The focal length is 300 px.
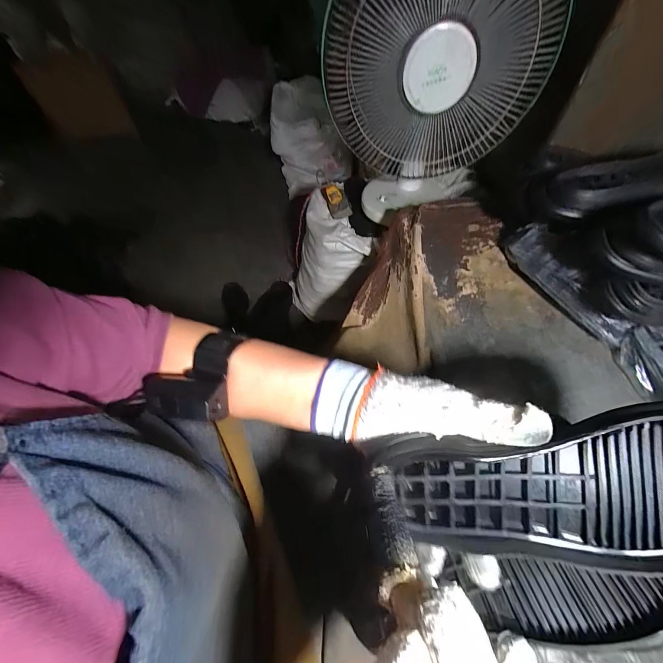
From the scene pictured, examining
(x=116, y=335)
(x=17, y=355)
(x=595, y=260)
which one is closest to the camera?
(x=17, y=355)

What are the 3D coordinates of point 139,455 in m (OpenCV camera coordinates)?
(-0.137, 0.088, 0.216)

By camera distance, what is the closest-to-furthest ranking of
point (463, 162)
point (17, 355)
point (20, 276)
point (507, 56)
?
point (17, 355) → point (20, 276) → point (507, 56) → point (463, 162)

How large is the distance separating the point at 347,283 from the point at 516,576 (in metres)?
0.77

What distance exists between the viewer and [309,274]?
3.326ft

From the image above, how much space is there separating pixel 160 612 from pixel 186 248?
1784 mm

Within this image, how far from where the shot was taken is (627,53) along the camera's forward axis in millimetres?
485

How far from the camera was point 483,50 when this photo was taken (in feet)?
1.66

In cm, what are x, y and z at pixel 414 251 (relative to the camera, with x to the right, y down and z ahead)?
(15.5, -15.0, 56.7)

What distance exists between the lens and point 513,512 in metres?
0.22

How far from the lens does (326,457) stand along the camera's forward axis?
0.43 metres

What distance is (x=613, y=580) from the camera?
0.25 meters

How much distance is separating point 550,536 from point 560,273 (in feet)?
1.27

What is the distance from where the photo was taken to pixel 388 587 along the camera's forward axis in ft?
0.55

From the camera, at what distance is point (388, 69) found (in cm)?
57.3

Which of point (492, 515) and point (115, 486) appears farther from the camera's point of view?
point (492, 515)

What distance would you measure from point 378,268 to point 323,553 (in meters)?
0.53

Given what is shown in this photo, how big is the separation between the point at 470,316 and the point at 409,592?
0.42 metres

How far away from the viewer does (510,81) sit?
1.766 feet

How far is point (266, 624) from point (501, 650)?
268 millimetres

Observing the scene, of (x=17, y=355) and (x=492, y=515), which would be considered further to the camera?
(x=492, y=515)

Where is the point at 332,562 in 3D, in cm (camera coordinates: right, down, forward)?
(0.1, 28.2, 37.0)

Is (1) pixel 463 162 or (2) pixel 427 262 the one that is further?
(1) pixel 463 162
